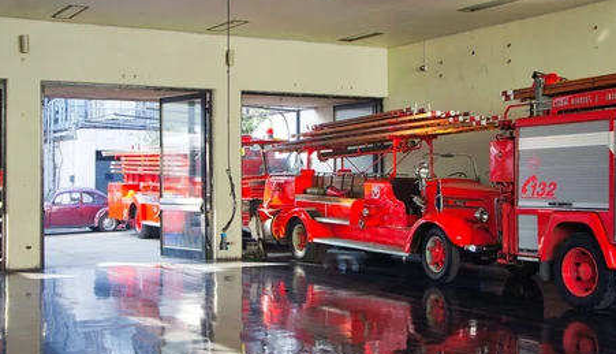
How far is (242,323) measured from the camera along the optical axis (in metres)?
8.66

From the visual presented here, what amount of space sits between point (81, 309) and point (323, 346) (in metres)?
3.50

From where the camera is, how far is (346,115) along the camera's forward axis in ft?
61.7

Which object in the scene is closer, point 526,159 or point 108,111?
point 526,159

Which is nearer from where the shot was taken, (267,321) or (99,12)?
(267,321)

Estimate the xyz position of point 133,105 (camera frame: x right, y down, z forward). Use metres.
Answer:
(-6.91, -2.81, 32.77)

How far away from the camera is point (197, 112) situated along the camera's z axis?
1574 centimetres

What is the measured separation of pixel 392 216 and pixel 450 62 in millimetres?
4288

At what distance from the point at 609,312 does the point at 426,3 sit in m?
5.82

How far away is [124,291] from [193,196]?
495cm

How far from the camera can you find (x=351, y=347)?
7.44 meters

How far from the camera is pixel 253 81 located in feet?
52.4

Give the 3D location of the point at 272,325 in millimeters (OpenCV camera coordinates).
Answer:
(-362, 1514, 8496)

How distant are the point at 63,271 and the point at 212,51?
16.0 ft

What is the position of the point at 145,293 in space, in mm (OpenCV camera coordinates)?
(-2141, 1529, 10975)

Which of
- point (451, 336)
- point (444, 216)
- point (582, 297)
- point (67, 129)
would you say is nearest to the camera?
point (451, 336)

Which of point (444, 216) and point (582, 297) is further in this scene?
point (444, 216)

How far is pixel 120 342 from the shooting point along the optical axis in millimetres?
7632

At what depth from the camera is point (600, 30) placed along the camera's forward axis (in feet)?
42.8

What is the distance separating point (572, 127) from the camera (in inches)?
386

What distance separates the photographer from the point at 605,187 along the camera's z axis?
30.8ft

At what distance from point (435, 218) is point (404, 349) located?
4654mm

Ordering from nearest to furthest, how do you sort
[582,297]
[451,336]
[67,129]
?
[451,336] → [582,297] → [67,129]
